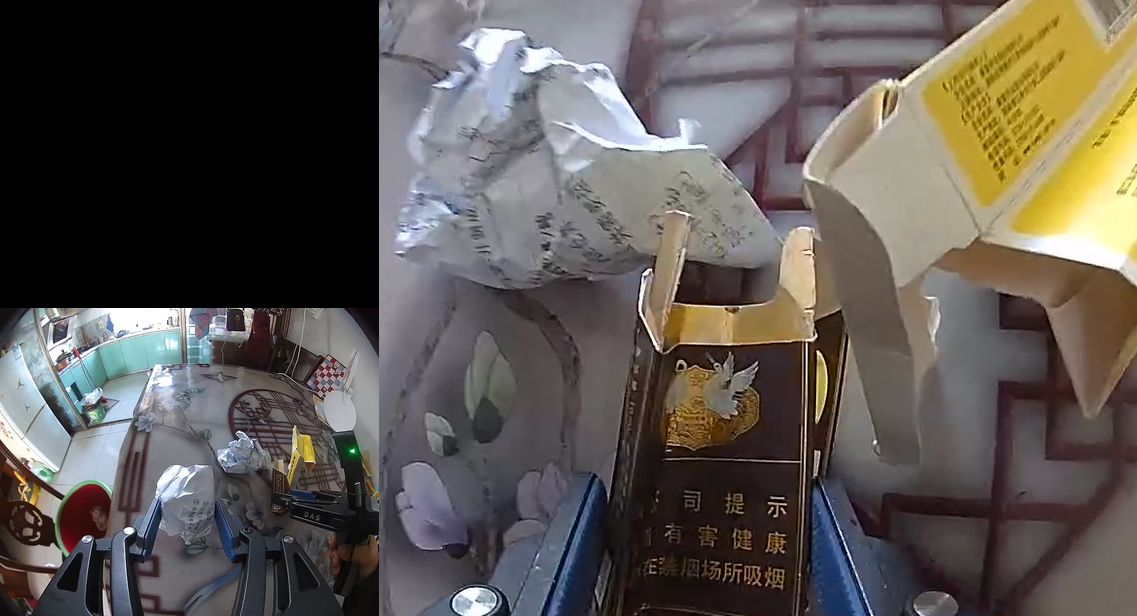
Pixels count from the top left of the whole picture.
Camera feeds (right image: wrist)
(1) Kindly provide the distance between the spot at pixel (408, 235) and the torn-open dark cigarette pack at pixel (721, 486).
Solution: 0.10 m
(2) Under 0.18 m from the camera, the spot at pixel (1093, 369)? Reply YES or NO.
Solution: YES
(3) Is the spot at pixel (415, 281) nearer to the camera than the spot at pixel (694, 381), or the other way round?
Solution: the spot at pixel (694, 381)
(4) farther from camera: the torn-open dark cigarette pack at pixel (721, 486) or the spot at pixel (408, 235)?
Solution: the spot at pixel (408, 235)
